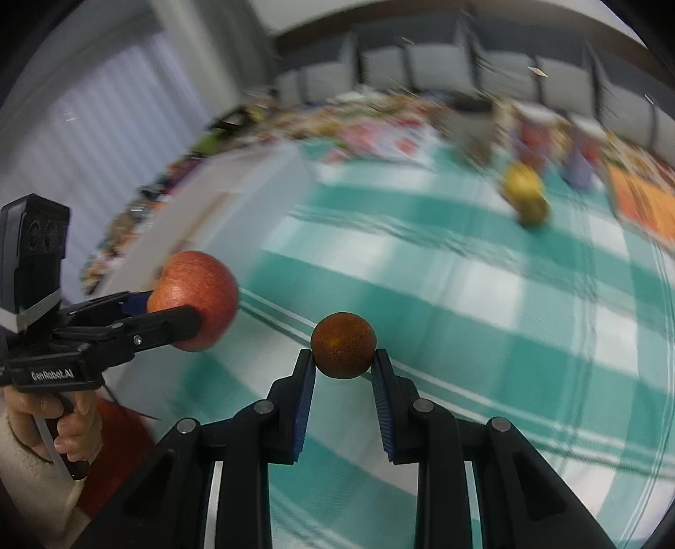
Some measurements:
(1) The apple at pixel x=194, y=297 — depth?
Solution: Around 128 mm
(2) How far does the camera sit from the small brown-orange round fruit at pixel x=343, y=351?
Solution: Around 107 mm
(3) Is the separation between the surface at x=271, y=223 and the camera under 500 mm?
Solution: Yes
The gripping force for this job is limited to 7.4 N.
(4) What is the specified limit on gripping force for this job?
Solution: The gripping force is limited to 7.4 N.
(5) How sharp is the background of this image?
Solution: Noticeably blurred.
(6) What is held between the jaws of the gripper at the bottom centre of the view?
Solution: A small, round, brown fruit-like object.
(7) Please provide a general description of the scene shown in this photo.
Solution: Two grippers, one of them held by a hand at the left, are working over a surface covered with a green and white checked cloth. Each gripper has a round, fruit-like object at its jaws, one reddish and one brown. Further back are a white bin or box, assorted containers, yellowish round items and a row of grey and white cushions.
